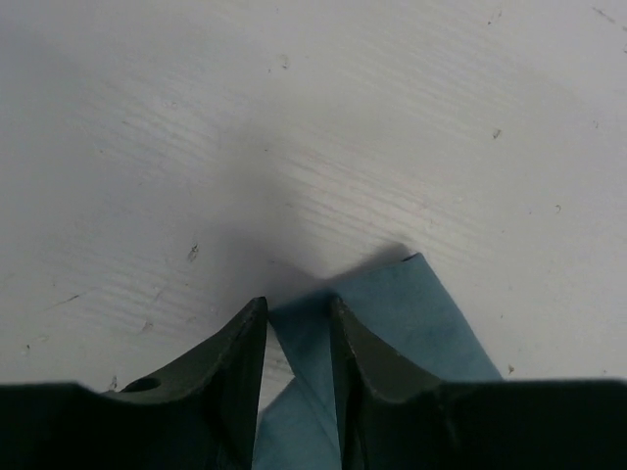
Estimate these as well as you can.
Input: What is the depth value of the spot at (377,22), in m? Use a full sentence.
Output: From where the picture was taken, the spot at (377,22) is about 0.137 m away.
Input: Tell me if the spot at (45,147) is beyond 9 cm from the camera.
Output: yes
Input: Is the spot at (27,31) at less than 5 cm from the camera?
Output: no
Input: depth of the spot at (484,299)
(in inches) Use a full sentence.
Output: Along the camera's viewing axis, the spot at (484,299) is 6.6 in out.
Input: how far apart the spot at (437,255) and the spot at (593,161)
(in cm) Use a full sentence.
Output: The vector from the spot at (437,255) to the spot at (593,161) has a length of 8.0 cm.
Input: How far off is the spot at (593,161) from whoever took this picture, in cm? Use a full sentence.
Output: The z-distance from the camera to the spot at (593,161) is 16.3 cm.
